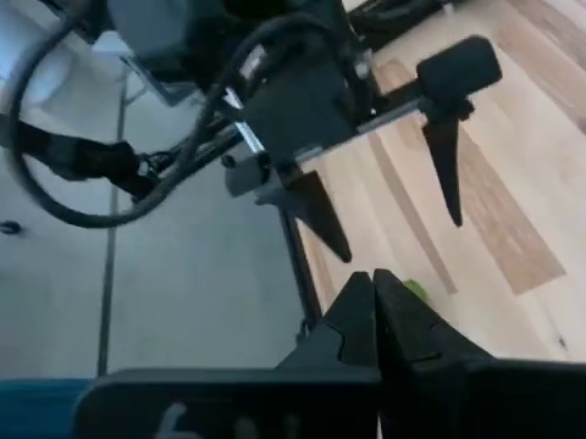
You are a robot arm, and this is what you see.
farther from lens, the spot at pixel column 559, row 212 or the spot at pixel column 66, row 118 = the spot at pixel column 66, row 118
farther from lens, the spot at pixel column 21, row 220 or the spot at pixel column 98, row 68 = the spot at pixel column 98, row 68
farther from lens, the spot at pixel column 579, row 289 or the spot at pixel column 149, row 354 = the spot at pixel column 149, row 354
